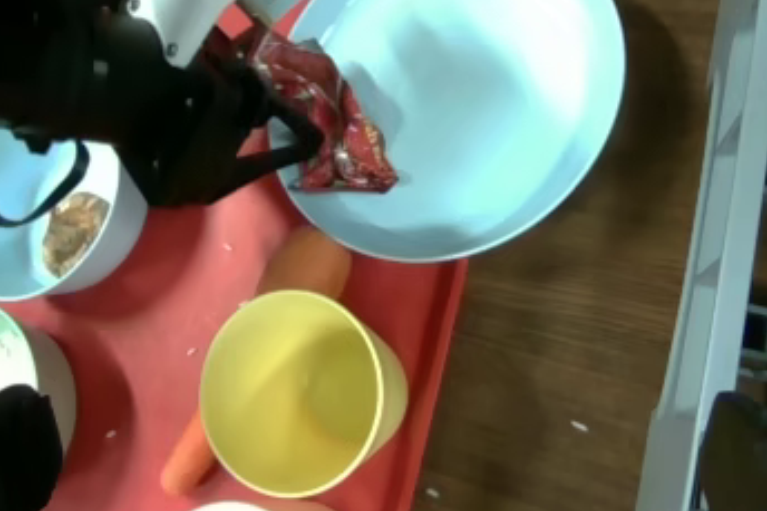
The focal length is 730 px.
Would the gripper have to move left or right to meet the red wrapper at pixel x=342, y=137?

left

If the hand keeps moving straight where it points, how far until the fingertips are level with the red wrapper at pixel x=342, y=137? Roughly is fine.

26 cm

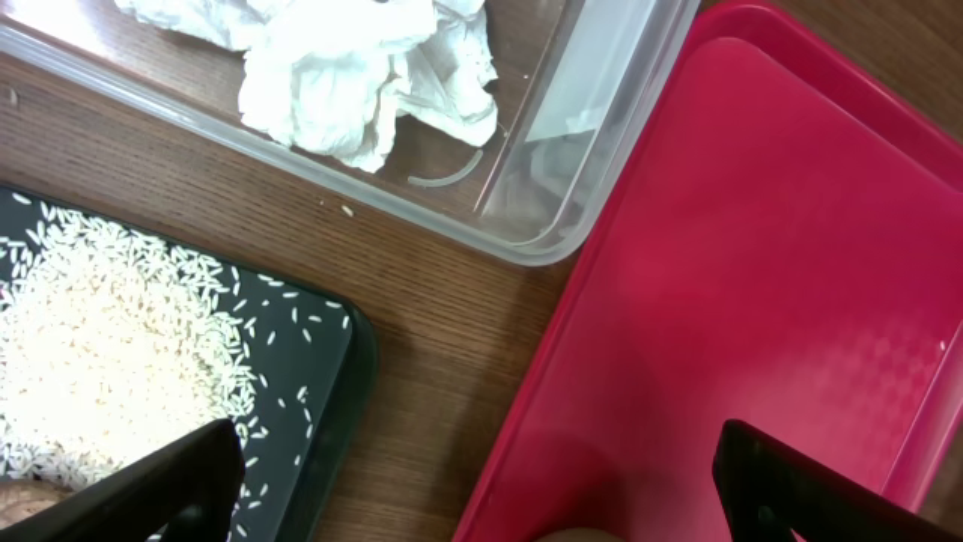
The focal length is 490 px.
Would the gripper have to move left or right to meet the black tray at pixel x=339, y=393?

left

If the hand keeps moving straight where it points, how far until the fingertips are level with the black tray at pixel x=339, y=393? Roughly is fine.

11 cm

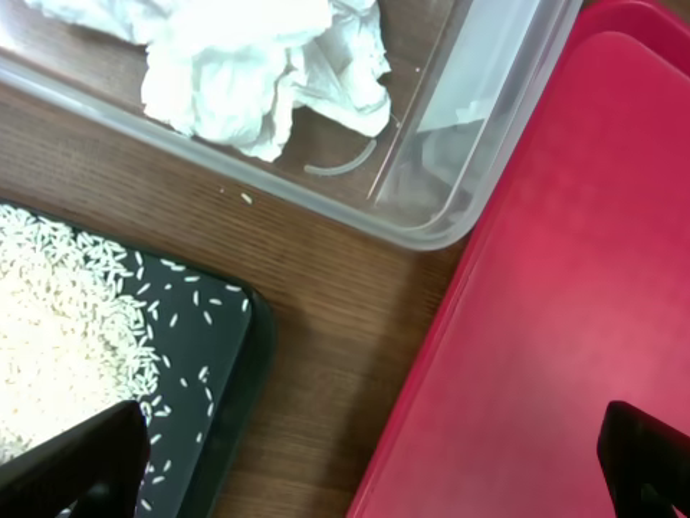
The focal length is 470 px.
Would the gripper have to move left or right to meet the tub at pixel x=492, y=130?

right

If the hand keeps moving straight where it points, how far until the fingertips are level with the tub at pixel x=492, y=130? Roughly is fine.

8 cm

